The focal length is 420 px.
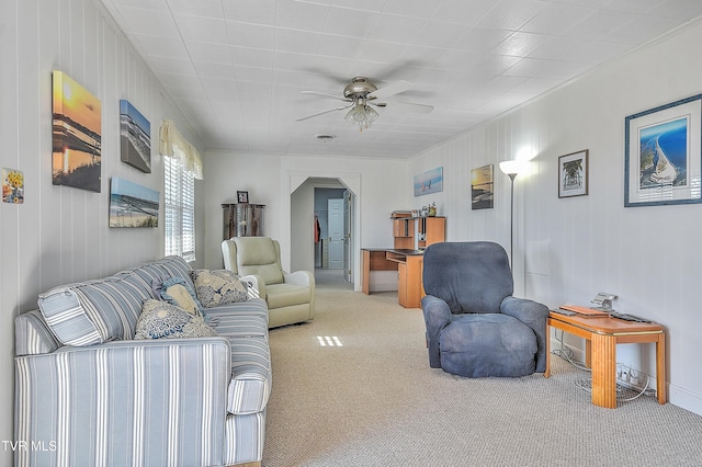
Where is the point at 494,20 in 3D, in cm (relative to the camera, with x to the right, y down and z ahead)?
(88, -131, 255)

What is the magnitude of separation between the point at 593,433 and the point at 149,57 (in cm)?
383

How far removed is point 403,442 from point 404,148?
5.05m

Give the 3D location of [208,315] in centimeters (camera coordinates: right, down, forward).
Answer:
(-104, 60, 304)

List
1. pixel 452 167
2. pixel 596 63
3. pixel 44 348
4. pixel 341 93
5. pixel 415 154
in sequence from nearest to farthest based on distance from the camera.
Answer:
pixel 44 348
pixel 596 63
pixel 341 93
pixel 452 167
pixel 415 154

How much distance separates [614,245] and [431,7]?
2.17m

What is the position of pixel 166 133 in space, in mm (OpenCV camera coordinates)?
(-1661, -902, 3738)

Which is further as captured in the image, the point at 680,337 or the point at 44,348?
the point at 680,337

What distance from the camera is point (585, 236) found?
3.41 meters

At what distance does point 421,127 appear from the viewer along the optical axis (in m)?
5.20

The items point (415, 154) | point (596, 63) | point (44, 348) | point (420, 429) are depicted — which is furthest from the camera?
point (415, 154)

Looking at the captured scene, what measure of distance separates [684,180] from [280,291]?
139 inches

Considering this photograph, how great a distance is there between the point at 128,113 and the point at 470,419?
9.67ft

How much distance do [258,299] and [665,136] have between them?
329 centimetres

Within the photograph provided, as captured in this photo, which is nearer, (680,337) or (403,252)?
(680,337)

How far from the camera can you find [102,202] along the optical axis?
2488mm

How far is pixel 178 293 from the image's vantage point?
2582 mm

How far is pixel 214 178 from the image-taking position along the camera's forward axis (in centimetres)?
675

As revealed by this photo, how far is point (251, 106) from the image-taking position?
4363 millimetres

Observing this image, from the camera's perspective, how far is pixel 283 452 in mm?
2033

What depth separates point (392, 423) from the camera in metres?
2.34

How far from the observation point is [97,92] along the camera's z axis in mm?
2418

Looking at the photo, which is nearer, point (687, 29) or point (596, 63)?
point (687, 29)
